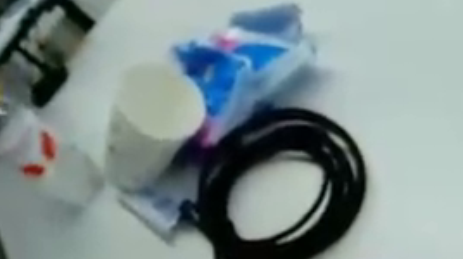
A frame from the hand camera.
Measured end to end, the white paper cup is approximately 9.2 cm.
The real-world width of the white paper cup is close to 5.0 cm.
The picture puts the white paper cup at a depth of 24.0 cm.
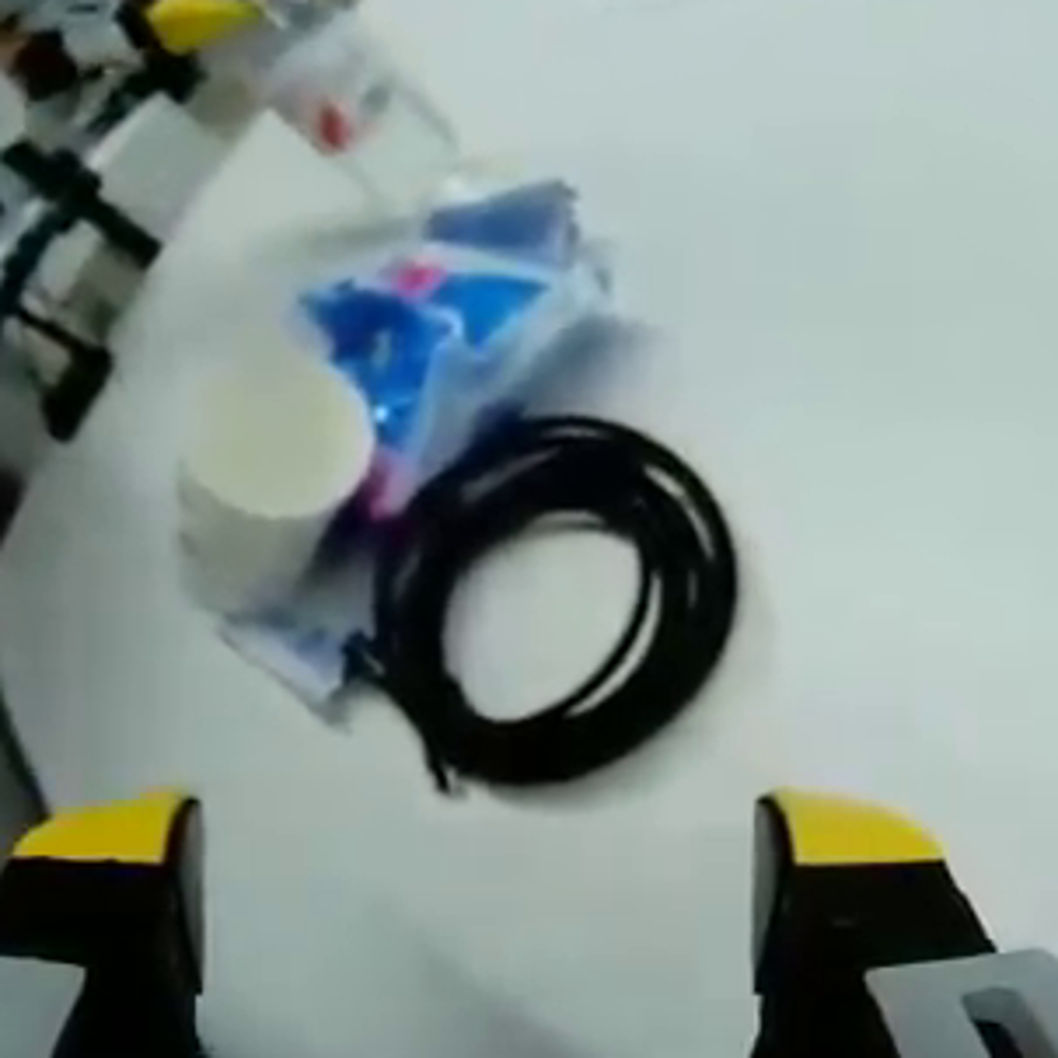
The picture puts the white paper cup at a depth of 22.0 cm.
